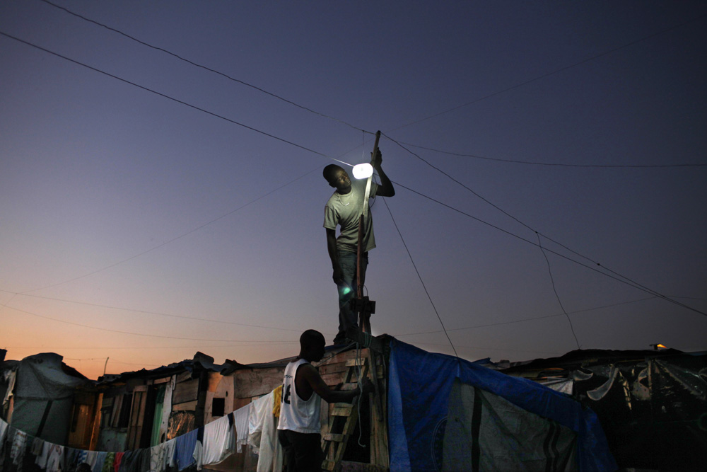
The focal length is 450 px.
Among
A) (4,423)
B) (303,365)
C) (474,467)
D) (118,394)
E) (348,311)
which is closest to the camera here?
(303,365)

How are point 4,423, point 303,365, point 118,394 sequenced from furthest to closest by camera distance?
point 118,394 → point 4,423 → point 303,365

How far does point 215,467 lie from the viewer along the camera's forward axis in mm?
9203

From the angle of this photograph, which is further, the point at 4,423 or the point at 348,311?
the point at 4,423

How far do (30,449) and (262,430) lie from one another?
1075 cm

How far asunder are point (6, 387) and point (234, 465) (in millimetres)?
11634

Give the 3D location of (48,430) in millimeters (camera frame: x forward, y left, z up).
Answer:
(15086, 10326, -6581)

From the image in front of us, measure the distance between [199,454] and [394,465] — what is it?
3961 millimetres

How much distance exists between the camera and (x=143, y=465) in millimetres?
8875

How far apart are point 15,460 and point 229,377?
823cm

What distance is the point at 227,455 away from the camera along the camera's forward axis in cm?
671

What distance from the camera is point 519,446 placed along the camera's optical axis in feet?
19.8

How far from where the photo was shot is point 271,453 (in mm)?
5660

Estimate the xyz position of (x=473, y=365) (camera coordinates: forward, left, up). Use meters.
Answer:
(5.77, -1.55, -1.67)

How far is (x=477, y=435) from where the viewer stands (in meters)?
5.53

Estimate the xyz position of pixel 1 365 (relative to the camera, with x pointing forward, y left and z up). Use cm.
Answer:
(1559, 1230, -452)

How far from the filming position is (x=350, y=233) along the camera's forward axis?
6.95 metres

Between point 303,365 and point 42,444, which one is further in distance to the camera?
point 42,444

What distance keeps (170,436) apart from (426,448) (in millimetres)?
9316

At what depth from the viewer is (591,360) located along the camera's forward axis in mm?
8555

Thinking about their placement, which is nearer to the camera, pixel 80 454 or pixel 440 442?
pixel 440 442

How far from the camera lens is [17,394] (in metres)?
15.0

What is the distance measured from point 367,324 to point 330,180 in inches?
108
